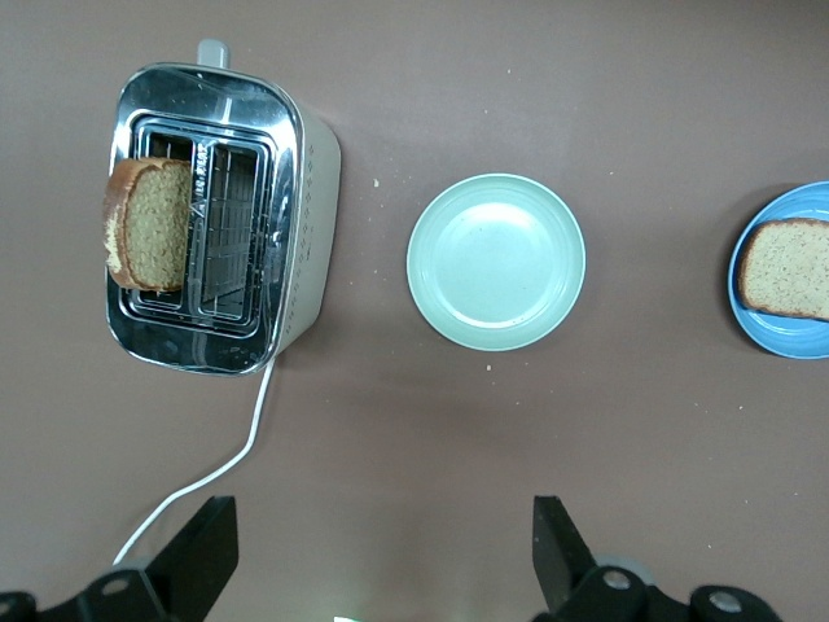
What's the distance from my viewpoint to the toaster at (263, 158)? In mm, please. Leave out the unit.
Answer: 390
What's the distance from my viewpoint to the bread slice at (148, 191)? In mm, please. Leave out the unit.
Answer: 373
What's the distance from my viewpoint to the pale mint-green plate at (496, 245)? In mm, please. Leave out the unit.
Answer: 571
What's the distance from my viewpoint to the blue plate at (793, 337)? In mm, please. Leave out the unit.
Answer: 577
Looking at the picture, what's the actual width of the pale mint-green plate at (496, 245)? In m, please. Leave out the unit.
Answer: 0.198
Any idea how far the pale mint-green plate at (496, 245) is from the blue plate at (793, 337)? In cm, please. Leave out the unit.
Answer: 36.2
